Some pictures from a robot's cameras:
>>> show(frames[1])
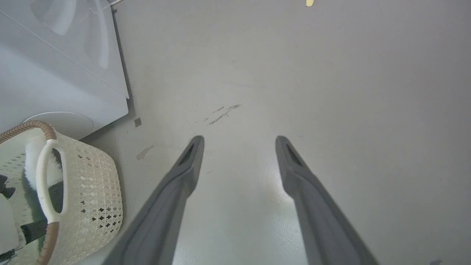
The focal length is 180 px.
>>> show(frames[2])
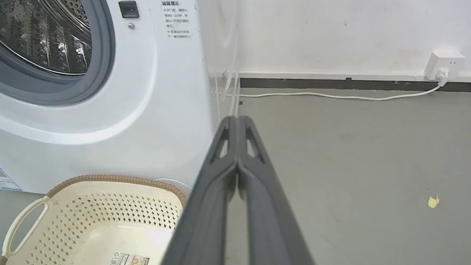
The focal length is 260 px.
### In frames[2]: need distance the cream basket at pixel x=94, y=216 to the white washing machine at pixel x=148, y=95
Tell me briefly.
Straight line: 0.370 metres.

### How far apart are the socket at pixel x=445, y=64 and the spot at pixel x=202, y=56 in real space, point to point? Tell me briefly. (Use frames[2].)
Close to 0.887 metres.

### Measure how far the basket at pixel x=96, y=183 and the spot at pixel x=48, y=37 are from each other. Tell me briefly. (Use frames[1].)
Estimated: 0.241 metres.

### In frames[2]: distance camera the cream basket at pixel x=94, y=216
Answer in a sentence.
I'd estimate 0.592 metres.

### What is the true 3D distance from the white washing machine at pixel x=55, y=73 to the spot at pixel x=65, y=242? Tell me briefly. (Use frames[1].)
Close to 0.231 metres.

